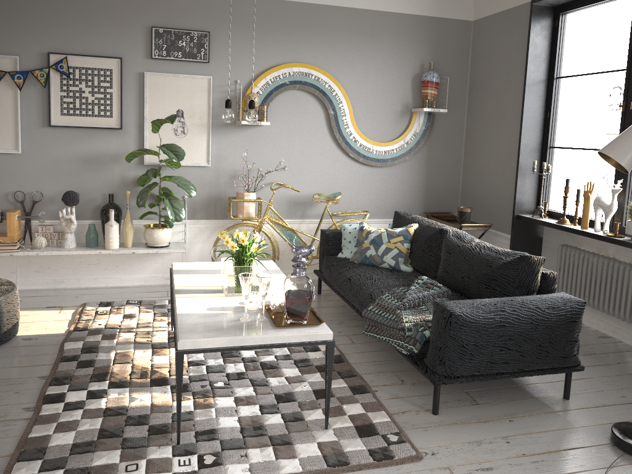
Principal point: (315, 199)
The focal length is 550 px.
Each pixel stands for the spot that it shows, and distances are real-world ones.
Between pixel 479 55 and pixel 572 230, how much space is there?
6.91ft

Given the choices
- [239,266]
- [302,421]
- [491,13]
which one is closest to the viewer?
[302,421]

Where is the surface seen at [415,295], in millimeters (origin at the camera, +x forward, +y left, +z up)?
(3269, -597, -576)

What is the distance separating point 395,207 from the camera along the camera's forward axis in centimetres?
555

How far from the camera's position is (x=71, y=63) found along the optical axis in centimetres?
456

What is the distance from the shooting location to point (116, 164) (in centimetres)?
477

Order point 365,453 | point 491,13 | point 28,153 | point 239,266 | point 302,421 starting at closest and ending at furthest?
1. point 365,453
2. point 302,421
3. point 239,266
4. point 28,153
5. point 491,13

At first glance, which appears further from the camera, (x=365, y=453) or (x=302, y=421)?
(x=302, y=421)

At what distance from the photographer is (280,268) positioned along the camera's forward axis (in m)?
5.30

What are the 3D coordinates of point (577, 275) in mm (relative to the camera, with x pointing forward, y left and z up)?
(4398, -2105, -611)

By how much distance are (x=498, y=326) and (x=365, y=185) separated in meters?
2.80

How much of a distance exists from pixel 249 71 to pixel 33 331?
108 inches

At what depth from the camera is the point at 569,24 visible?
4725 mm

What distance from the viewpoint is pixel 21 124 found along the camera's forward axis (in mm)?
4529

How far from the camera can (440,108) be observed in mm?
5545

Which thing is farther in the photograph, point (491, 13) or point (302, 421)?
point (491, 13)

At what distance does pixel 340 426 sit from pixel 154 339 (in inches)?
61.5

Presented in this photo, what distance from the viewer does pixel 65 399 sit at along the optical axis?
9.21ft

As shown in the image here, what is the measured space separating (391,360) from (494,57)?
3137 millimetres

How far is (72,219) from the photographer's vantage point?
14.8ft

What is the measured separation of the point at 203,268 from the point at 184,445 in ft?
4.50

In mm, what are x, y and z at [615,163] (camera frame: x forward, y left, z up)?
(2572, -1411, 172)
